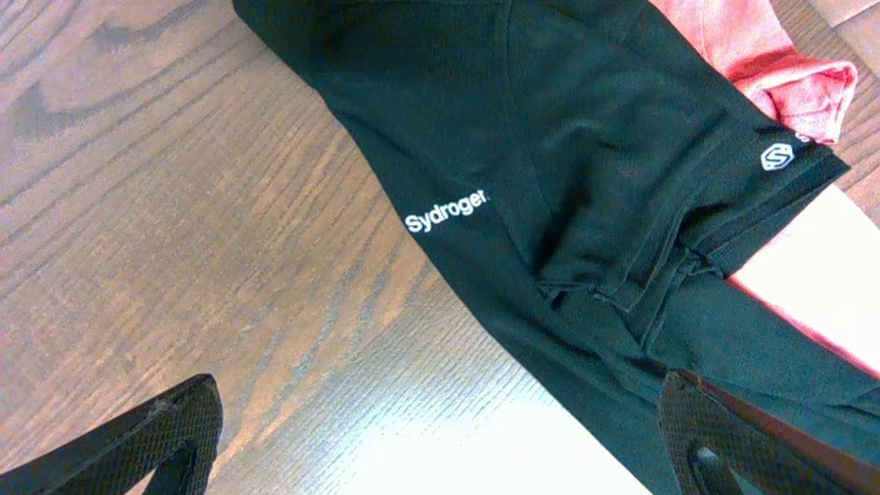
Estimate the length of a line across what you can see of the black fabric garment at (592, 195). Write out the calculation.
Actual span: about 22.3 cm
Endpoints: (475, 315), (714, 72)
Span in the image = sqrt((714 - 475)^2 + (315 - 72)^2) = 341 px
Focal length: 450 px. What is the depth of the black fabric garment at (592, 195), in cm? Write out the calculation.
Depth = focal length * actual span / span in the image = 450 * 22.3 / 341 = 29.4 cm
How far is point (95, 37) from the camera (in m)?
0.30
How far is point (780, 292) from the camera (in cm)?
30.2
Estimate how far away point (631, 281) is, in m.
0.29
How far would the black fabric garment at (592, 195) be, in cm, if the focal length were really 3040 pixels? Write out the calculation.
Depth = focal length * actual span / span in the image = 3040 * 22.3 / 341 = 198.8 cm
